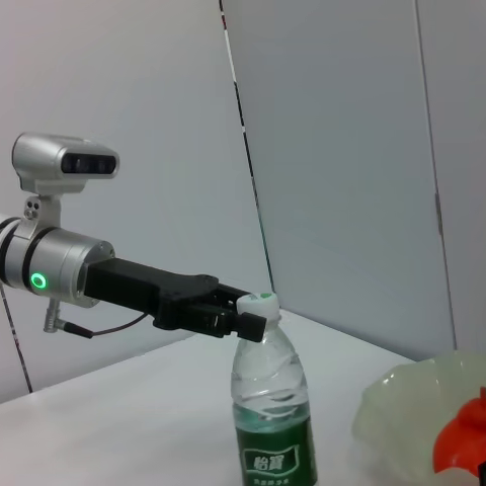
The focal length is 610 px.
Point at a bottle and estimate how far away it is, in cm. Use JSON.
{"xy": [272, 404], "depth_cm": 44.5}
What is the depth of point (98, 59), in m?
0.885
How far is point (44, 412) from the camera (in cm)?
80.5
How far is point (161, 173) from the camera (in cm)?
94.7
